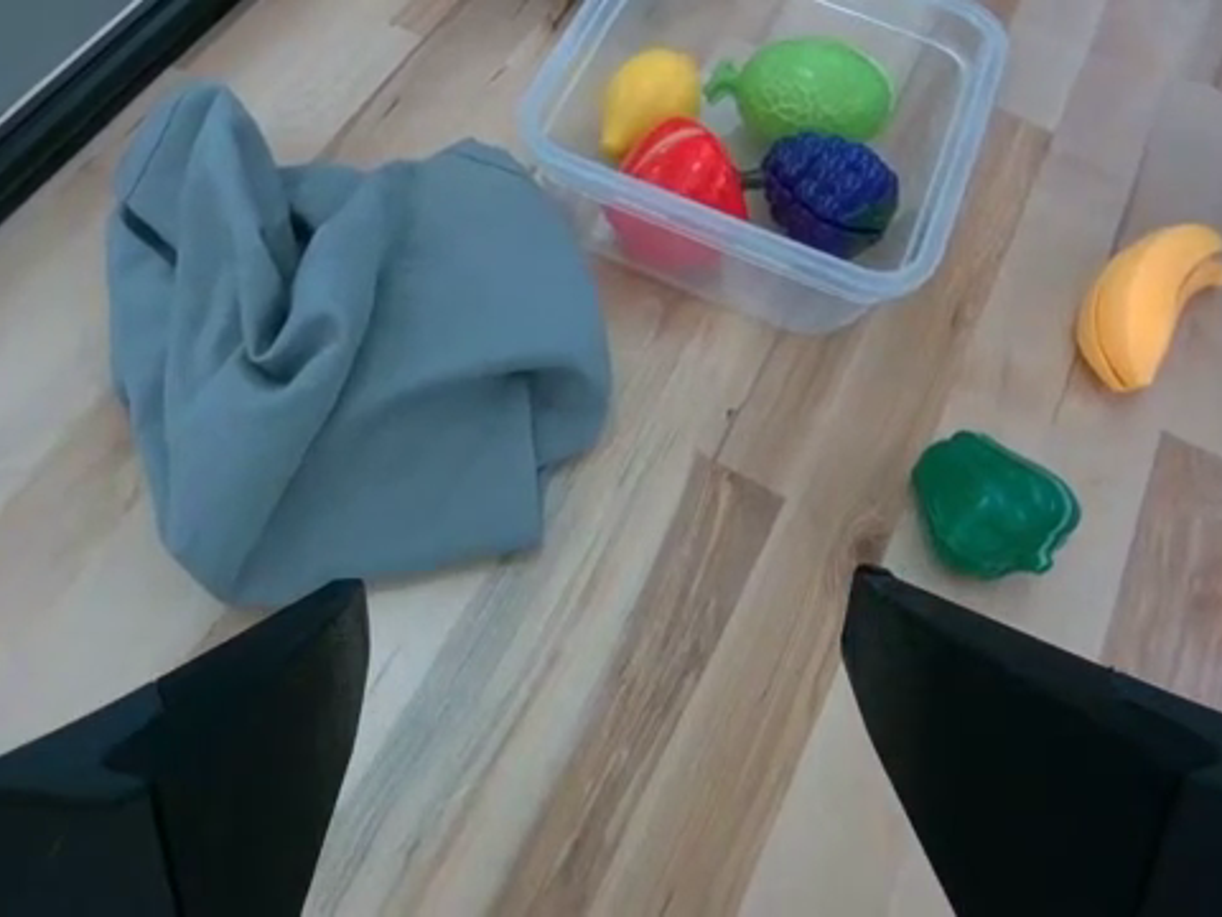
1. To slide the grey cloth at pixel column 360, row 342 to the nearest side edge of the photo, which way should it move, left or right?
left
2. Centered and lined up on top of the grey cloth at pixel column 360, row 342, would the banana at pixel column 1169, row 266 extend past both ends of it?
no
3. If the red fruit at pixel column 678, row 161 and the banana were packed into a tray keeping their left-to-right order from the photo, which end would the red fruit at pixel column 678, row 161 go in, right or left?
left
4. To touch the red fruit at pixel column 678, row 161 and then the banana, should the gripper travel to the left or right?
right
